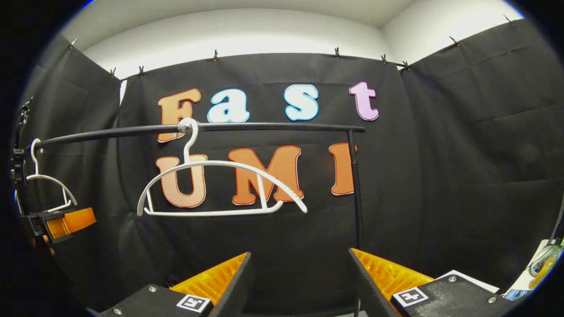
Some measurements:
(1) Can you measure the point at (236, 112) to the point at (421, 45) in metres? Number only.
Solution: 2.341
(2) What's the camera's distance to the point at (379, 192) in metres? Number only.
Solution: 1.098
(3) Let me know the depth of the point at (156, 56). I need it in metres. Number only.
Solution: 1.152
(4) Say the depth of the point at (376, 250). I need it in metres. Number only.
Solution: 1.045
